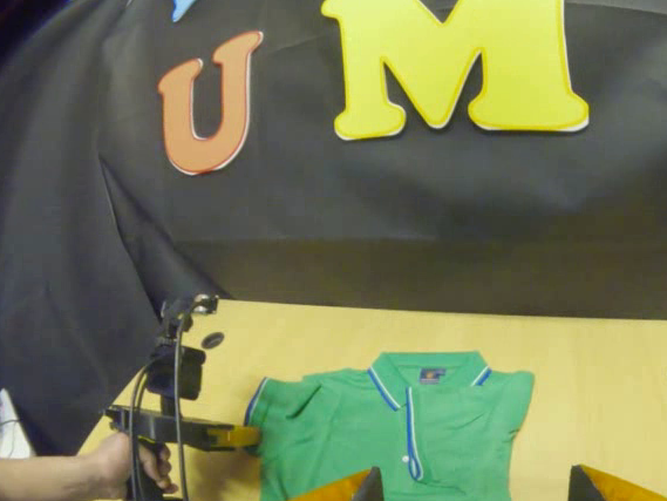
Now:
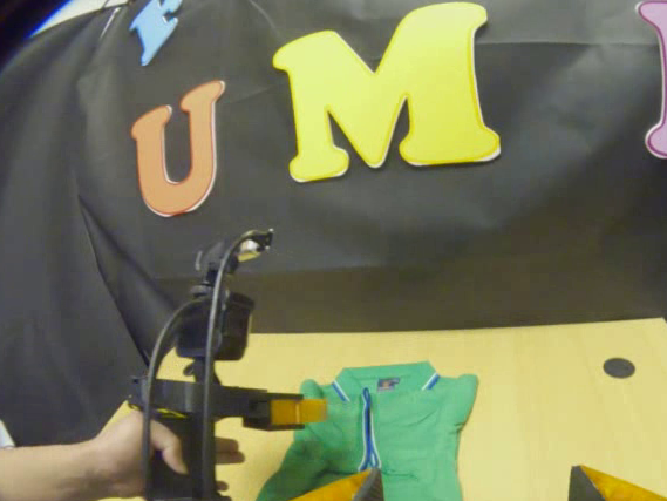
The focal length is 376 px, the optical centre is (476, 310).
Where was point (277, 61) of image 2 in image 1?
[326, 8]
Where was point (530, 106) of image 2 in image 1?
[625, 77]
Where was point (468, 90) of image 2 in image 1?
[555, 50]
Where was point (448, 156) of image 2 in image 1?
[526, 122]
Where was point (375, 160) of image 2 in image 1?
[438, 120]
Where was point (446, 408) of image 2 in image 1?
[498, 410]
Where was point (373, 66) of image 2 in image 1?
[441, 16]
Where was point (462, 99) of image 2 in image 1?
[547, 59]
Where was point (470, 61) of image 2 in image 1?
[559, 19]
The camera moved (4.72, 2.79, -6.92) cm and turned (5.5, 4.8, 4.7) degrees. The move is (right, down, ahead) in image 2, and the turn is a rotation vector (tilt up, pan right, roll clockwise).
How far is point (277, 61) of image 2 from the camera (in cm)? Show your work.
Same point in image 1: (326, 8)
Lens distortion: too large to triangulate
Depth by eye ~ 42.6 cm
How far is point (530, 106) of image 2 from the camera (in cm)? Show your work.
Same point in image 1: (625, 77)
Lens distortion: too large to triangulate
Depth by eye ~ 45.3 cm
